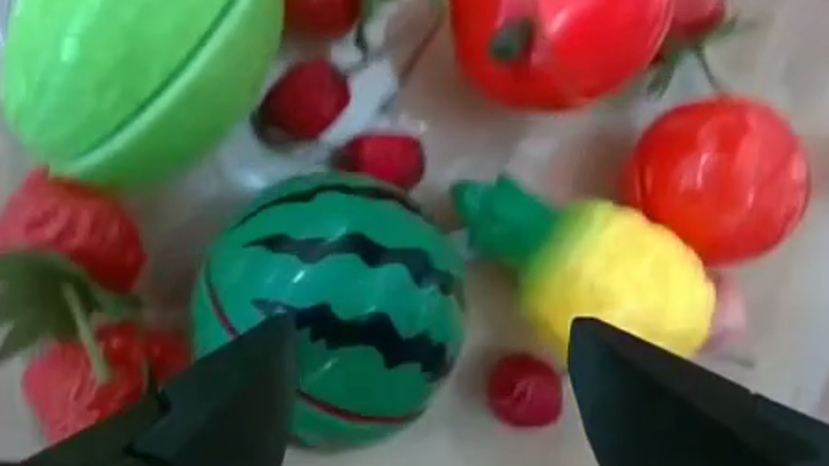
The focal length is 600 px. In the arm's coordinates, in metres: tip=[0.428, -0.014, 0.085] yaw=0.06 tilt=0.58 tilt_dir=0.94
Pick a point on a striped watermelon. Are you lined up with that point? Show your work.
Striped watermelon: pixel (332, 256)
Spot straight below the gripper: (397, 335)
Error right in the picture ~ -0.014 m
Error up in the picture ~ 0.016 m
Picture right, in the arm's axes = (cos(yaw), sin(yaw)) = (cos(0.06), sin(0.06)) = (0.998, 0.060)
Picture up, in the arm's axes = (-sin(yaw), cos(yaw)) = (-0.060, 0.998)
Move = error right * picture right + error up * picture up = -0.014 * (0.998, 0.060) + 0.016 * (-0.060, 0.998) = (-0.015, 0.015) m
Target = tip + move = (0.428, -0.014) + (-0.015, 0.015) = (0.413, 0.001) m
Distance to move = sqrt((-0.015)**2 + 0.015**2) = 0.021 m
Lined up (within 0.02 m)? 0.021 >= 0.02, so no
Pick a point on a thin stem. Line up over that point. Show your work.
Thin stem: pixel (86, 333)
Spot straight below the gripper: (397, 335)
Error right in the picture ~ -0.061 m
Error up in the picture ~ 0.000 m
Picture right, in the arm's axes = (cos(yaw), sin(yaw)) = (cos(0.06), sin(0.06)) = (0.998, 0.060)
Picture up, in the arm's axes = (-sin(yaw), cos(yaw)) = (-0.060, 0.998)
Move = error right * picture right + error up * picture up = -0.061 * (0.998, 0.060) + 0.000 * (-0.060, 0.998) = (-0.061, -0.004) m
Target = tip + move = (0.428, -0.014) + (-0.061, -0.004) = (0.367, -0.018) m
Distance to move = sqrt((-0.061)**2 + (-0.004)**2) = 0.061 m
Lined up before moving (within 0.02 m)? 0.061 >= 0.02, so no
